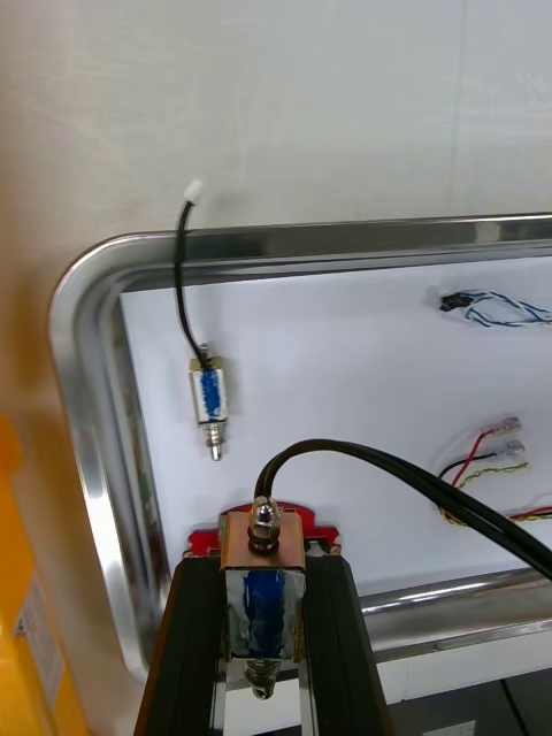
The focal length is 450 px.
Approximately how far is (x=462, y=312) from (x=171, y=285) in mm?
143

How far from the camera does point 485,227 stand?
0.599 feet

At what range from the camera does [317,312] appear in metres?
0.21

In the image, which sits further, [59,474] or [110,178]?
[59,474]

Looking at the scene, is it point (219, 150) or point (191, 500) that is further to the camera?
point (191, 500)

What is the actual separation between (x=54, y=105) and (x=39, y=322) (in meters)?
0.09

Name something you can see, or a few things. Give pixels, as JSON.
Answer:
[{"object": "black cable", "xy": [331, 445]}]

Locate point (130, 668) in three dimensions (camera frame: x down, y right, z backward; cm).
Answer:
(16.9, -7.3, -24.2)

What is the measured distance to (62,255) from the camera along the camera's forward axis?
0.19 m

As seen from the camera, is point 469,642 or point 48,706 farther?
point 469,642

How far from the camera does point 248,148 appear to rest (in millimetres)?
186

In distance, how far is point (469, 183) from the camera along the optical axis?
8.11 inches

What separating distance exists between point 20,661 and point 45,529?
0.07m

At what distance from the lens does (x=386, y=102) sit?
0.19 metres

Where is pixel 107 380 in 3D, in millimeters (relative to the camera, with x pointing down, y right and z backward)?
(10, -68, -194)

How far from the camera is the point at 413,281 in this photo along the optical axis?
8.48 inches

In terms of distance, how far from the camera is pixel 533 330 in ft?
0.78

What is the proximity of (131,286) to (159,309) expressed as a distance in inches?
0.62
